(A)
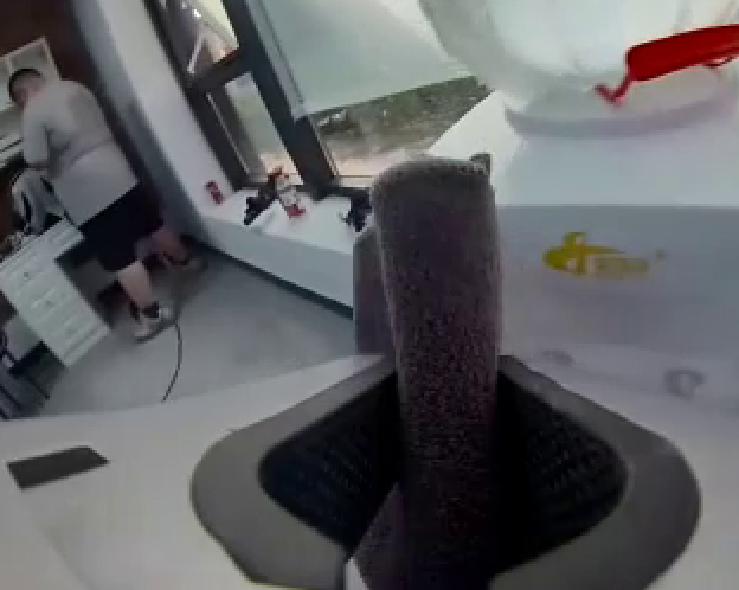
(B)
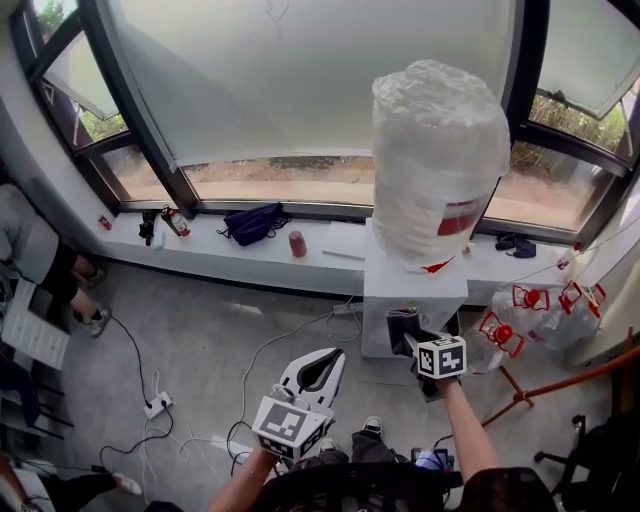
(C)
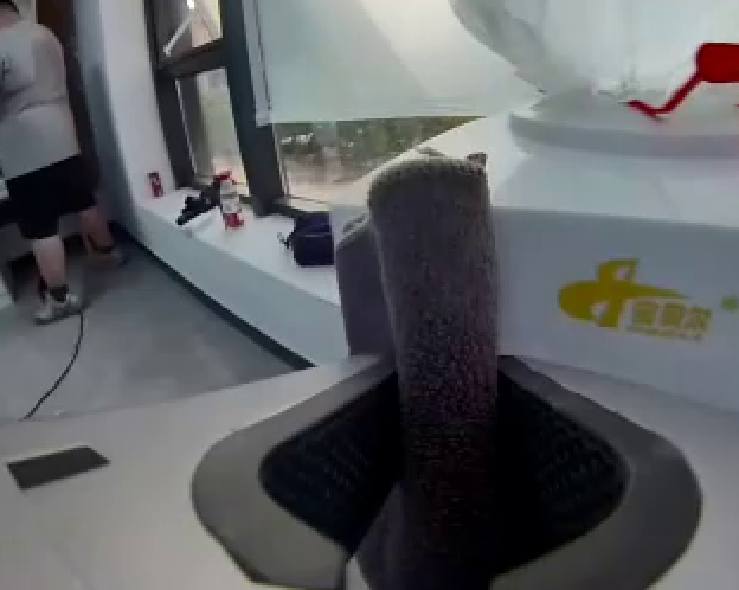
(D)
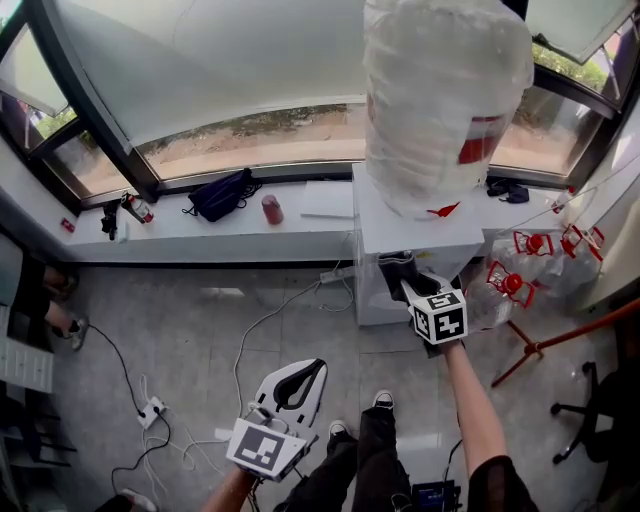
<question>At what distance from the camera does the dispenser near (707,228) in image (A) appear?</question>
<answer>roughly 11.3 cm</answer>
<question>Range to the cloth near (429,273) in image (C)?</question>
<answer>roughly 8.7 cm</answer>
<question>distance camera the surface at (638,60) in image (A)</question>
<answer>roughly 12.0 cm</answer>
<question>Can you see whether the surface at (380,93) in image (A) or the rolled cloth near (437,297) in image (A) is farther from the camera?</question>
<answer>the surface at (380,93) in image (A)</answer>
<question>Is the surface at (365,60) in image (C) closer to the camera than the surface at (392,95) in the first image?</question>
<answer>yes</answer>
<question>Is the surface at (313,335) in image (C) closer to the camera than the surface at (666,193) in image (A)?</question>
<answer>no</answer>
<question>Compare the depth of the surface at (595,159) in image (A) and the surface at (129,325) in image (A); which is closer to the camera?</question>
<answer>the surface at (595,159) in image (A)</answer>
